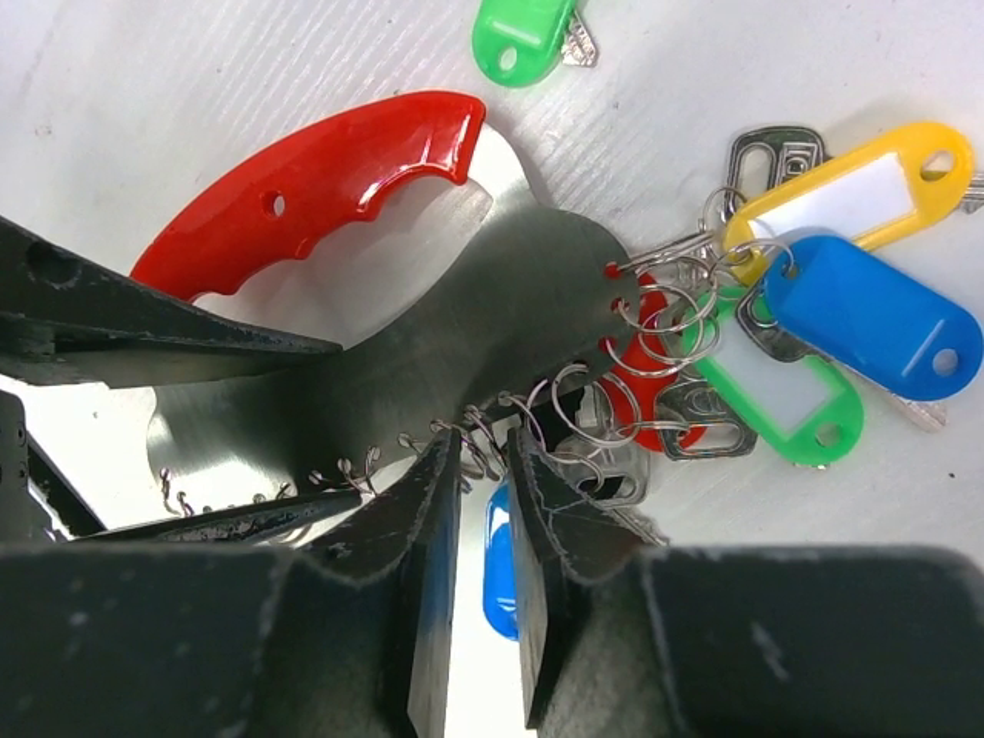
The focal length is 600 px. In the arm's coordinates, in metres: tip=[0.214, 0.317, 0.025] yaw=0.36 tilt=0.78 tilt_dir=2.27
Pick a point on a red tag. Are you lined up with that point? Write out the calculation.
Red tag: pixel (654, 392)
Going straight down, the gripper lands at: (492, 432)
Error right in the image ≈ 0.040 m
Error up in the image ≈ 0.012 m
Image right, in the arm's axes = (cos(yaw), sin(yaw)) = (cos(0.36), sin(0.36)) = (0.936, 0.352)
Image up, in the arm's axes = (-sin(yaw), cos(yaw)) = (-0.352, 0.936)
Move = error right × image right + error up × image up = 0.040 × (0.936, 0.352) + 0.012 × (-0.352, 0.936) = (0.033, 0.025) m
New position = tip + move = (0.214, 0.317) + (0.033, 0.025) = (0.247, 0.342) m
Length of the move = √(0.033² + 0.025²) = 0.041 m
Lined up (within 0.02 m)? 0.041 ≥ 0.02, so no
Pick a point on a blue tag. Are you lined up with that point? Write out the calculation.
Blue tag: pixel (495, 561)
Going straight down, the gripper lands at: (492, 432)
Error right in the image ≈ -0.003 m
Error up in the image ≈ -0.041 m
Image right, in the arm's axes = (cos(yaw), sin(yaw)) = (cos(0.36), sin(0.36)) = (0.936, 0.352)
Image up, in the arm's axes = (-sin(yaw), cos(yaw)) = (-0.352, 0.936)
Move = error right × image right + error up × image up = -0.003 × (0.936, 0.352) + (-0.041) × (-0.352, 0.936) = (0.012, -0.039) m
New position = tip + move = (0.214, 0.317) + (0.012, -0.039) = (0.226, 0.278) m
Length of the move = √(0.012² + (-0.039)²) = 0.041 m
Lined up (within 0.02 m)? 0.041 ≥ 0.02, so no
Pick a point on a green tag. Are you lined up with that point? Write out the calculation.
Green tag: pixel (523, 34)
Going straight down, the gripper lands at: (492, 432)
Error right in the image ≈ 0.007 m
Error up in the image ≈ 0.097 m
Image right, in the arm's axes = (cos(yaw), sin(yaw)) = (cos(0.36), sin(0.36)) = (0.936, 0.352)
Image up, in the arm's axes = (-sin(yaw), cos(yaw)) = (-0.352, 0.936)
Move = error right × image right + error up × image up = 0.007 × (0.936, 0.352) + 0.097 × (-0.352, 0.936) = (-0.028, 0.093) m
New position = tip + move = (0.214, 0.317) + (-0.028, 0.093) = (0.186, 0.410) m
Length of the move = √((-0.028)² + 0.093²) = 0.097 m
Lined up (within 0.02 m)? 0.097 ≥ 0.02, so no
